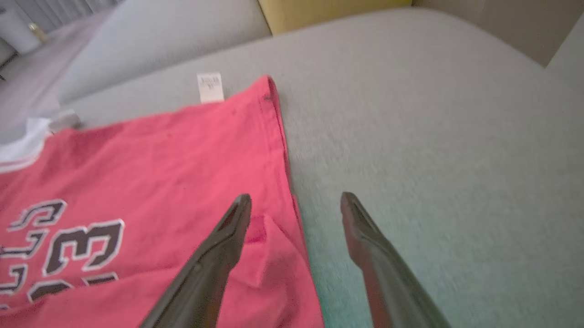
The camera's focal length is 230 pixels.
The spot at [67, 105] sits 14.3 inches from the camera.
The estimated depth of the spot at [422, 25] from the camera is 12.4 inches.
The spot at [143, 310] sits 5.7 inches from the camera.
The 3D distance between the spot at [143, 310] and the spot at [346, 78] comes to 11.1 inches.
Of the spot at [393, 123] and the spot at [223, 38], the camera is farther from the spot at [223, 38].
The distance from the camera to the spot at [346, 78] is 10.0 inches.
